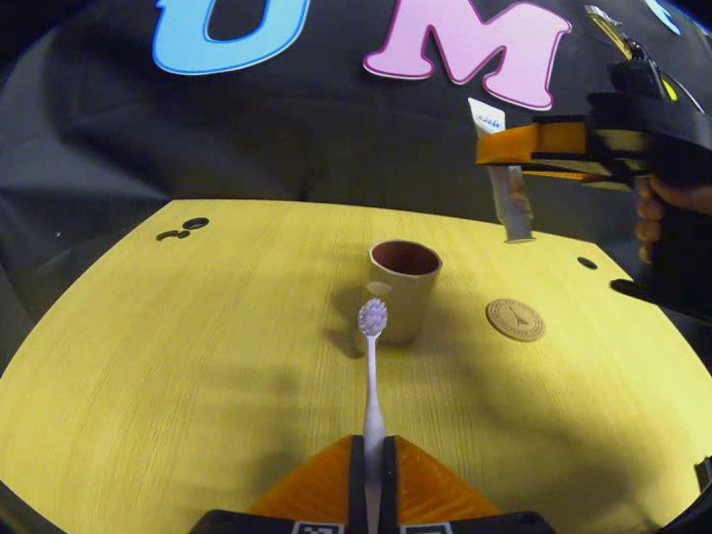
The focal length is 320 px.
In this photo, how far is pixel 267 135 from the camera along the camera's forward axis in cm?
53.4

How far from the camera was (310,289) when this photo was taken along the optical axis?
41.5 centimetres

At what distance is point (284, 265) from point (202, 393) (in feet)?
0.833

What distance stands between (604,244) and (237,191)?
0.939 meters

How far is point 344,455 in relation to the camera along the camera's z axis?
107 millimetres

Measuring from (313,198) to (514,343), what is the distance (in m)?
0.495

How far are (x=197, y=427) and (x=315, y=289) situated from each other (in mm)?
249

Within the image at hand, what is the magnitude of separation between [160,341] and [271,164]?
431 millimetres

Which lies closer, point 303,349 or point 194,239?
point 303,349

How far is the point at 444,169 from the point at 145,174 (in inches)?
24.65

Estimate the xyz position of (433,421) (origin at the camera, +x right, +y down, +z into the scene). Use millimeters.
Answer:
(69, 159, 250)

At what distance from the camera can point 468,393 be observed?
282 millimetres

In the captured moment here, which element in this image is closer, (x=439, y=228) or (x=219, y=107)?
(x=219, y=107)

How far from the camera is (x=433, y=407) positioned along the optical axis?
0.871ft

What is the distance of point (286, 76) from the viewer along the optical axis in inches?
17.41

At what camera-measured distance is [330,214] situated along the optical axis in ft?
2.104

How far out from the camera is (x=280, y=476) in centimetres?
19.1

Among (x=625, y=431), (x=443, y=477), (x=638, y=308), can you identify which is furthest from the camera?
(x=638, y=308)

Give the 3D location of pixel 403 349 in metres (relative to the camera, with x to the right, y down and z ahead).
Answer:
(0.052, 0.102, 0.332)

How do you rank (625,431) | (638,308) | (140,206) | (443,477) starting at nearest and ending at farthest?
(443,477)
(625,431)
(638,308)
(140,206)

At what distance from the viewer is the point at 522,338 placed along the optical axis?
0.357 metres

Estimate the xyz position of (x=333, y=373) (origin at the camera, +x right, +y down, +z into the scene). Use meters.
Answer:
(-0.024, 0.119, 0.295)

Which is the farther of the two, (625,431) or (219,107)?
(219,107)
